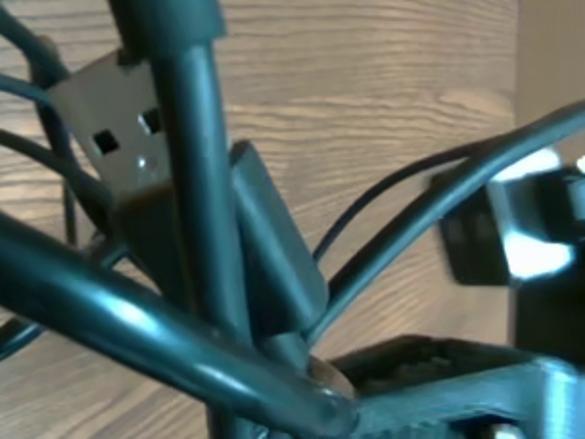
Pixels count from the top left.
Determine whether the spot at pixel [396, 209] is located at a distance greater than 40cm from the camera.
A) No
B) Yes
B
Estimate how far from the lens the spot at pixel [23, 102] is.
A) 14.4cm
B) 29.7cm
B
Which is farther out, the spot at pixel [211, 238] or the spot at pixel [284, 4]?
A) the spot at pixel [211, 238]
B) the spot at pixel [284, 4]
B
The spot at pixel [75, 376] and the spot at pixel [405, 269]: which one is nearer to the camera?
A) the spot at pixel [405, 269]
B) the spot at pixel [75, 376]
B
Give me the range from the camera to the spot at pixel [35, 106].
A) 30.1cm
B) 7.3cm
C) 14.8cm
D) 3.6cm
A
